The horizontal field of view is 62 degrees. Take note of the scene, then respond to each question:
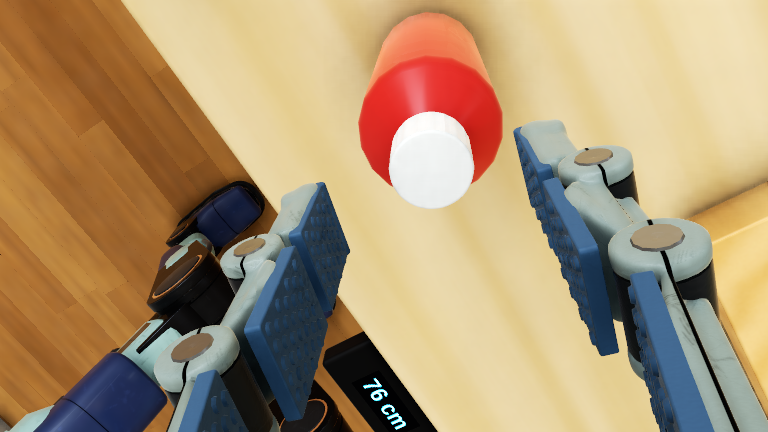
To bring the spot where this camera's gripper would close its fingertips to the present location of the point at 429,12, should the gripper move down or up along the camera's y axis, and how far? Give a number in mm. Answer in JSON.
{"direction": "up", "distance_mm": 113}

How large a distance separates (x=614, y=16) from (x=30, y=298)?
1.377 m

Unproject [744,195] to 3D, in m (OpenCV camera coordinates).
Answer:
(0.212, -0.012, 0.379)

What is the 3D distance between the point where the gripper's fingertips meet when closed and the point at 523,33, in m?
0.219

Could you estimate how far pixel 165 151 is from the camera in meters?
1.212

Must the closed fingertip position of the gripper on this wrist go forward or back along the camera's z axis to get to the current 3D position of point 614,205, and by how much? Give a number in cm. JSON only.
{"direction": "back", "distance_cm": 4.5}

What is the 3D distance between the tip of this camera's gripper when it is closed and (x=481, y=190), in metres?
0.228

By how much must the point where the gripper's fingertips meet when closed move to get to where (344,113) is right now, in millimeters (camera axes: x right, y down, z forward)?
(-35, -62, 208)

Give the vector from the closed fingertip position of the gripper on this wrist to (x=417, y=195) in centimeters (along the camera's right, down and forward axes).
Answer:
(-0.1, -0.9, 3.9)

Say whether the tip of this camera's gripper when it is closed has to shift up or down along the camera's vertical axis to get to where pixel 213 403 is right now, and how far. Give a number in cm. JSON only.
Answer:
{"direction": "down", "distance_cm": 3.0}

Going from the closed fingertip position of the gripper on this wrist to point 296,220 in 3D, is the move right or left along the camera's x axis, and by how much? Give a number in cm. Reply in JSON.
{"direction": "left", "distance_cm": 3.4}

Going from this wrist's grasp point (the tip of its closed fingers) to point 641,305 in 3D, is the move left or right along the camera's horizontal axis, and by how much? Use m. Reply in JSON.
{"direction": "right", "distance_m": 0.026}

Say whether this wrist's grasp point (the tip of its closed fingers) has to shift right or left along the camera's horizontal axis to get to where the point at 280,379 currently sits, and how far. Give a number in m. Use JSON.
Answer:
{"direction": "left", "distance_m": 0.032}

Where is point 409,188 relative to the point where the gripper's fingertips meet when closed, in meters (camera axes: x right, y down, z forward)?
(-0.003, -0.011, 0.038)

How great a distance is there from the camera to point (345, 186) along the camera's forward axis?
39.7cm

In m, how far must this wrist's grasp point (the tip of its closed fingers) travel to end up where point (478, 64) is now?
0.112

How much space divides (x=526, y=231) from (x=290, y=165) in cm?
15.2

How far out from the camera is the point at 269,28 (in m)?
0.360

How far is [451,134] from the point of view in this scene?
20.1 cm

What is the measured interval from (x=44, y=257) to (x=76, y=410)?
0.784 m
